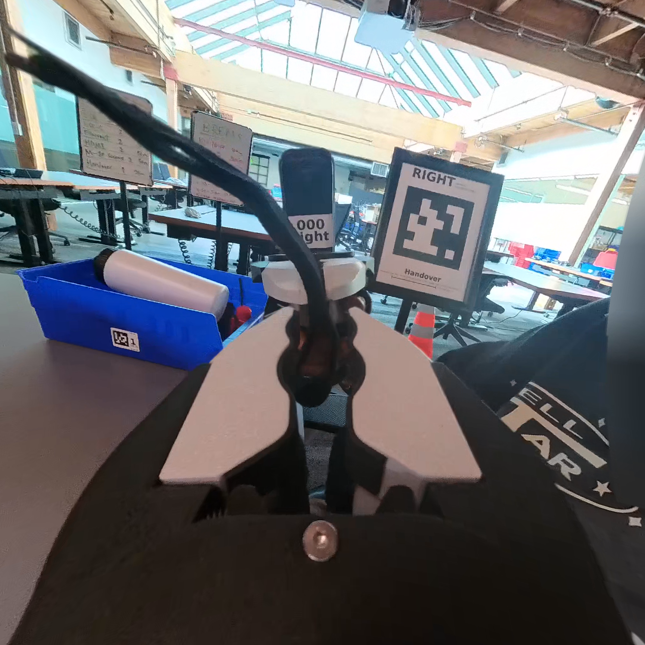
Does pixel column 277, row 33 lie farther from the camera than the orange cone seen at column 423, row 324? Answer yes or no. Yes
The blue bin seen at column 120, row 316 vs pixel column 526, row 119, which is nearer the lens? The blue bin seen at column 120, row 316 sits closer.
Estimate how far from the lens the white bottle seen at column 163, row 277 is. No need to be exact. Around 495mm.
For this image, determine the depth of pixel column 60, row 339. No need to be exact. Somewhere near 447mm.
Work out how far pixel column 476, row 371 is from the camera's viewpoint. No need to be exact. 360mm, roughly.
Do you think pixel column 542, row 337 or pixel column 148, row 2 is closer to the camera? Pretty sure it's pixel column 542, row 337.
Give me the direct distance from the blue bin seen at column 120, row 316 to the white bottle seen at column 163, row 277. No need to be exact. ~109mm
